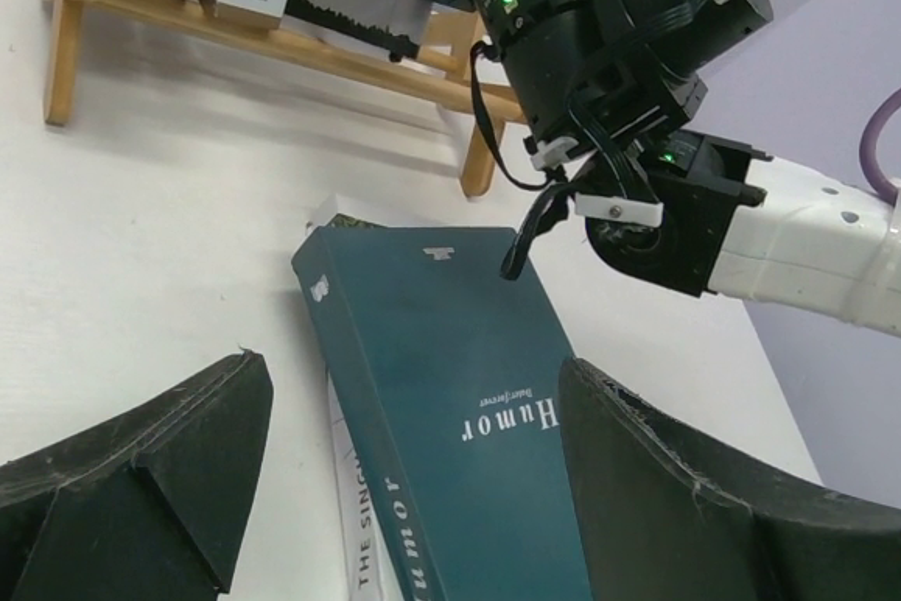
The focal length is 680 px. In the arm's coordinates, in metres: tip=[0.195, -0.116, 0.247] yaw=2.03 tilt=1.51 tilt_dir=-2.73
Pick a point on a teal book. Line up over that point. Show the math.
Teal book: pixel (444, 341)
Where the gripper would land: (131, 574)
Offset right in the picture: about 0.128 m
Offset up in the picture: about 0.134 m
Picture right, in the arm's axes = (cos(yaw), sin(yaw)) = (cos(2.03), sin(2.03)) = (-0.443, 0.896)
Picture up, in the arm's axes = (-sin(yaw), cos(yaw)) = (-0.896, -0.443)
Move = offset right * picture right + offset up * picture up = 0.128 * (-0.443, 0.896) + 0.134 * (-0.896, -0.443) = (-0.177, 0.055) m
Target = tip + move = (0.195, -0.116) + (-0.177, 0.055) = (0.018, -0.061) m
Distance to move = sqrt((-0.177)^2 + 0.055^2) = 0.185 m
Lined up before the move (within 0.02 m)? 0.185 >= 0.02, so no
